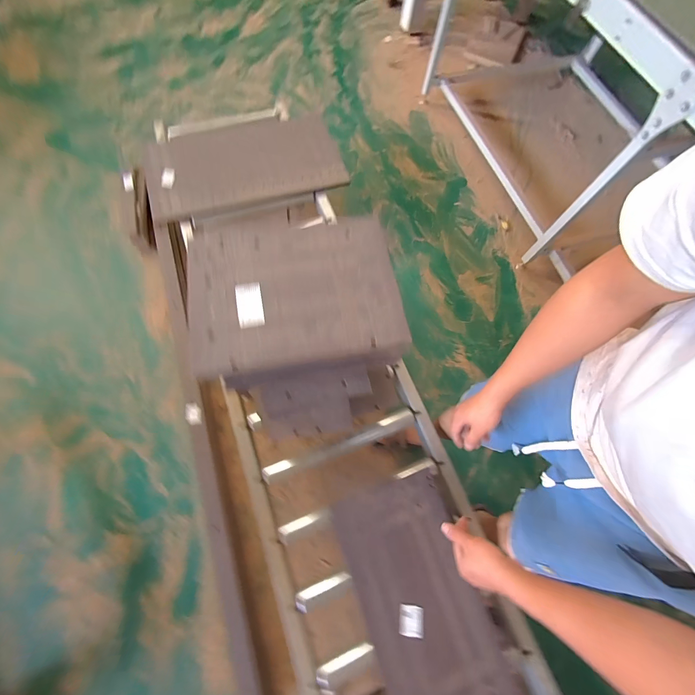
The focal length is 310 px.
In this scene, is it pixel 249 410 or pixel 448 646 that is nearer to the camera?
pixel 448 646

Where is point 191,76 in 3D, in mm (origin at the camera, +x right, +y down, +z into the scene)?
(-970, -1686, 1918)

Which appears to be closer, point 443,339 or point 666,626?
point 666,626

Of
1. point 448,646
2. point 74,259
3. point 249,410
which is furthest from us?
point 74,259

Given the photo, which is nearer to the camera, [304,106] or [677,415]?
[677,415]

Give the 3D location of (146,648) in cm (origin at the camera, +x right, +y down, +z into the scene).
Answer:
(-62.3, 93.3, 95.5)

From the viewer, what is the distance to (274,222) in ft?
4.22

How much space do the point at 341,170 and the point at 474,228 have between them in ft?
2.59

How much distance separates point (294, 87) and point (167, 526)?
2.43 metres

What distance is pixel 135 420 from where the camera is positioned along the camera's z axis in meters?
1.23

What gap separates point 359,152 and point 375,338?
1.68m

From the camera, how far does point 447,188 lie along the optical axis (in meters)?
1.70

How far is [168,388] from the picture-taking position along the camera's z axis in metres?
1.25

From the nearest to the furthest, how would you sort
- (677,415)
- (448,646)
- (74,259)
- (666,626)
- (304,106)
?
1. (677,415)
2. (666,626)
3. (448,646)
4. (74,259)
5. (304,106)

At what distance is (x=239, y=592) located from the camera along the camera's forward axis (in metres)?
1.05

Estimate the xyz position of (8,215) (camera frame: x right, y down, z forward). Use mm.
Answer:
(-1556, -606, 1416)

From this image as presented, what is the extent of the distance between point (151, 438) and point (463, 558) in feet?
3.83

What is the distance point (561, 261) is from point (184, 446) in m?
1.88

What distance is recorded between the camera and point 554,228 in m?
1.26

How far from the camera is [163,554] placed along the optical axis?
40.91 inches

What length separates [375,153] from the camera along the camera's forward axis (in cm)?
178.5

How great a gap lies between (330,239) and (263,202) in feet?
2.73

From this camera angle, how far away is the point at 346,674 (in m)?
0.76
